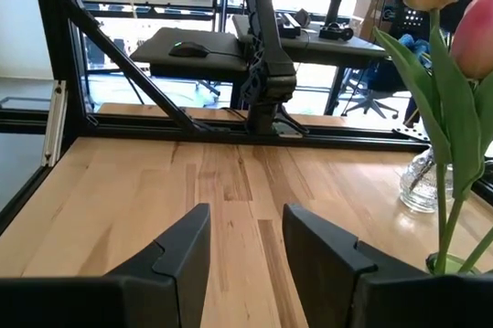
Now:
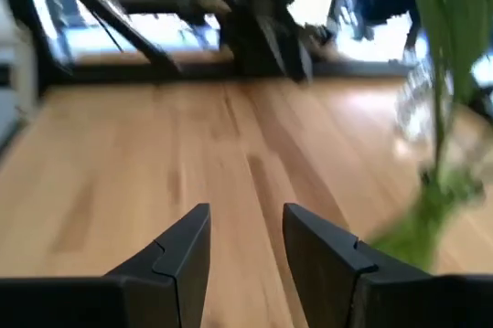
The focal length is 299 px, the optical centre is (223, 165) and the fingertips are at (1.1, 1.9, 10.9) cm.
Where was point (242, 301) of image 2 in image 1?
out of view
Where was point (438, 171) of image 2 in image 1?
[443, 256]
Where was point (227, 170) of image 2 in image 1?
[237, 231]
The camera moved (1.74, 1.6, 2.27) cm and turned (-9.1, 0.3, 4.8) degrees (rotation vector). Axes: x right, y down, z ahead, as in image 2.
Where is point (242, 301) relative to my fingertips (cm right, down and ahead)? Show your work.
In image 1: out of view, so can't triangulate
Estimated depth ≈ 25.1 cm
Right of the camera = (x − centre x) × depth ÷ focal length = (242 − 223) × 25.1 ÷ 299 = 1.6 cm
Down from the camera = (y − centre y) × depth ÷ focal length = (301 − 165) × 25.1 ÷ 299 = 11.4 cm
Offset = (right, down, depth) − fingertips = (1.6, 11.4, 25.1) − (1.1, 1.9, 10.9) = (0.5, 9.5, 14.2) cm
Would closing now pinch that exact spot? no
